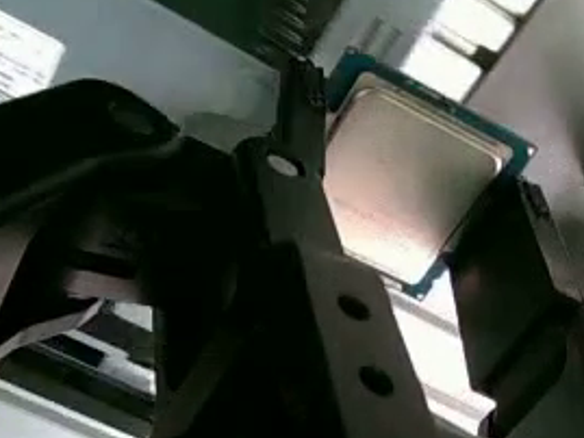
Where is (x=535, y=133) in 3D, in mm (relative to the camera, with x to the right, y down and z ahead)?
(101, -36, 352)

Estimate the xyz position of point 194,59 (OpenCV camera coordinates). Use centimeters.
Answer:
(-2.1, -3.4, 18.5)

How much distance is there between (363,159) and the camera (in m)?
0.146

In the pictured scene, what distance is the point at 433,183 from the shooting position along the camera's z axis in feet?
0.485

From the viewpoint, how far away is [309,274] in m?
0.089

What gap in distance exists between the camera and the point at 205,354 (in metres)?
0.099

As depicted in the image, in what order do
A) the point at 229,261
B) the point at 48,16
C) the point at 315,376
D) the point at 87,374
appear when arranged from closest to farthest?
the point at 315,376, the point at 229,261, the point at 48,16, the point at 87,374

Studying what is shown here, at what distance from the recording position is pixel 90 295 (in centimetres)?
10.7

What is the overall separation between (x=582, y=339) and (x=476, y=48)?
9.65 inches

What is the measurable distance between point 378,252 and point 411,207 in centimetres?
1.1

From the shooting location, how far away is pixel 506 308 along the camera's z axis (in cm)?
13.4

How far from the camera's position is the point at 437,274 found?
0.517ft

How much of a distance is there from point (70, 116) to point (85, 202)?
1.1 centimetres

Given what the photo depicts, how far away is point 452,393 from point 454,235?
296 mm

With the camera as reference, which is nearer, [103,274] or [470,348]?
[103,274]

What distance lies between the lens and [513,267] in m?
0.137

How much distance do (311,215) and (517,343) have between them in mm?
44

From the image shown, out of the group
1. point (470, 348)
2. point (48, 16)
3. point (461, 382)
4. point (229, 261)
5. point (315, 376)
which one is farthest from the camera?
point (461, 382)

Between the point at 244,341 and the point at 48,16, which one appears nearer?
the point at 244,341

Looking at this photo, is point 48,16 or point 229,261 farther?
point 48,16

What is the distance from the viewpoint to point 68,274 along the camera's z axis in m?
0.106

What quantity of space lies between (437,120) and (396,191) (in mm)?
15

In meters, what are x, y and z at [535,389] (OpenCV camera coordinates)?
(0.035, 0.025, 0.122)
